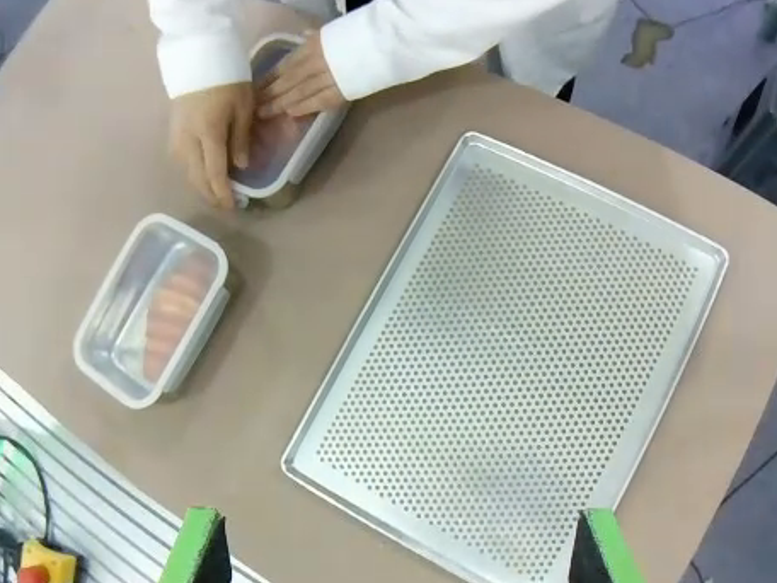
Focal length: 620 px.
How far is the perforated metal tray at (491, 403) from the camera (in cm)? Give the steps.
Physical span ≈ 41.1 cm
Edge pixels: (412, 548), (607, 191)
Apparent span = √((607 - 412)² + (548 - 191)²) = 407 px
Distance = focal length · physical span / apparent span = 620 · 41.1 / 407 = 62.6 cm
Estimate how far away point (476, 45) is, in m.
0.518
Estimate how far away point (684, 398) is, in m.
0.558
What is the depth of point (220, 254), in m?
0.600
